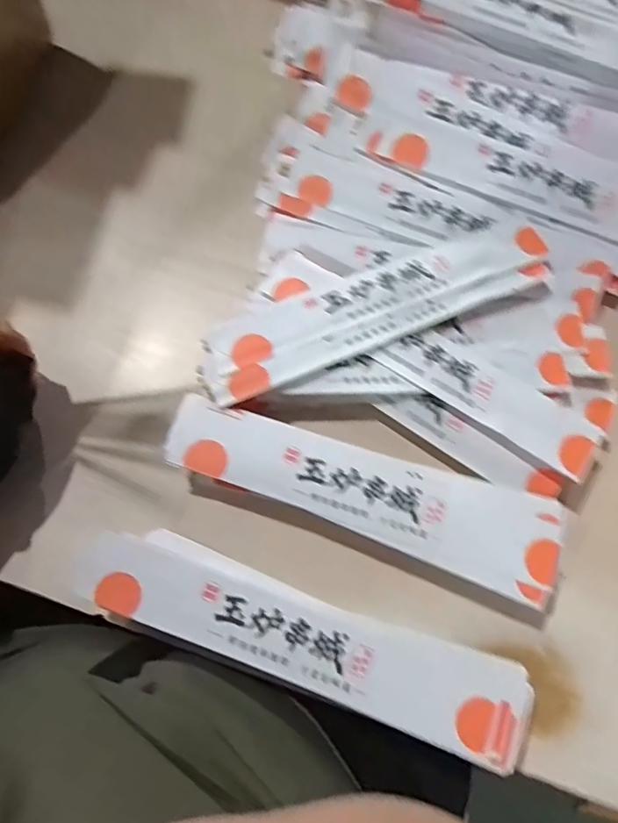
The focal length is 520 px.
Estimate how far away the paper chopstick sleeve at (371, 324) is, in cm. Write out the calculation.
Edges: (201, 376), (541, 239)
Real size ≈ 28.7 cm
Size in the image = √((541 − 201)² + (376 − 239)²) = 367 px
Depth = focal length × real size ÷ size in the image = 520 × 28.7 ÷ 367 = 40.7 cm
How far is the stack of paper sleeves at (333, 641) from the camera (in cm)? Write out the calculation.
Edges: (92, 548), (525, 731)
Real size ≈ 31.9 cm
Size in the image = √((525 − 92)² + (731 − 548)²) = 470 px
Depth = focal length × real size ÷ size in the image = 520 × 31.9 ÷ 470 = 35.3 cm
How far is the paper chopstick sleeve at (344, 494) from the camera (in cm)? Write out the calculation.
Edges: (177, 409), (560, 561)
Real size ≈ 29.0 cm
Size in the image = √((560 − 177)² + (561 − 409)²) = 412 px
Depth = focal length × real size ÷ size in the image = 520 × 29.0 ÷ 412 = 36.6 cm
